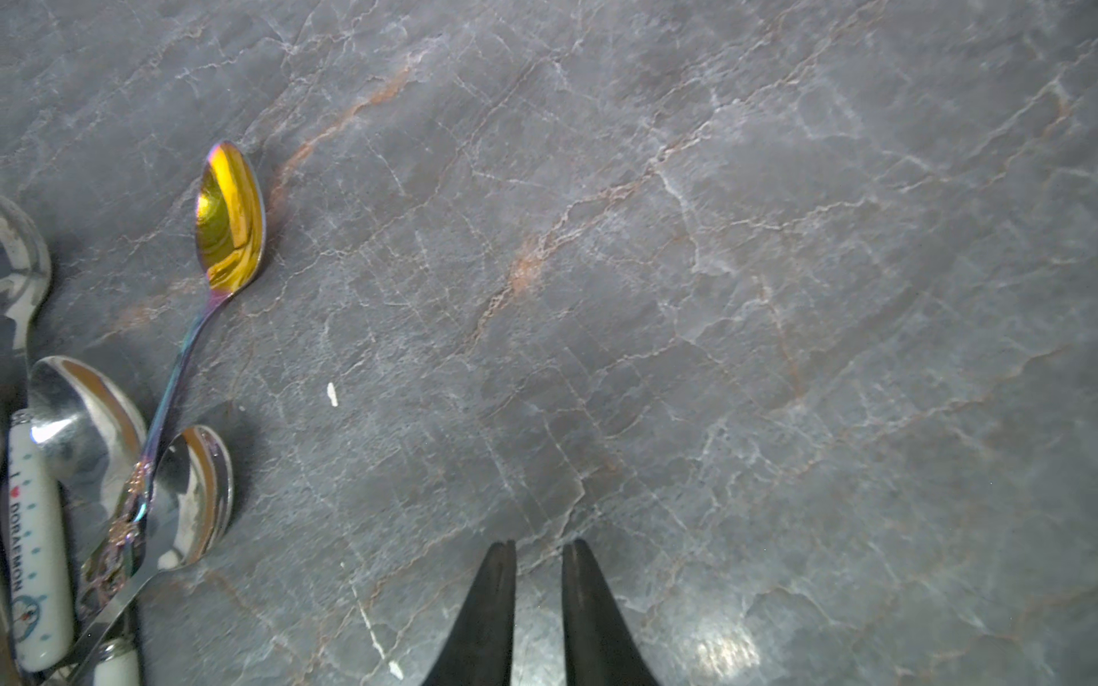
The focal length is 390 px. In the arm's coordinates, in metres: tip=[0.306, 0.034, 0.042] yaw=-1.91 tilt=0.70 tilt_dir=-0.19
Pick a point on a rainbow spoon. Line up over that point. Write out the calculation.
Rainbow spoon: pixel (230, 219)
Going straight down, the gripper lands at: (554, 528)
Gap right in the image ~ -0.123 m
Gap up in the image ~ 0.101 m
Image right, in the arm's axes = (cos(yaw), sin(yaw)) = (cos(-1.91), sin(-1.91)) = (-0.333, -0.943)
Image up, in the arm's axes = (-sin(yaw), cos(yaw)) = (0.943, -0.333)
Move = gap right * image right + gap up * image up = -0.123 * (-0.333, -0.943) + 0.101 * (0.943, -0.333) = (0.136, 0.082) m
Goal = tip + move = (0.306, 0.034) + (0.136, 0.082) = (0.442, 0.116) m
Distance to move = sqrt(0.136**2 + 0.082**2) = 0.159 m
Lined up already (within 0.02 m)? 0.159 >= 0.02, so no
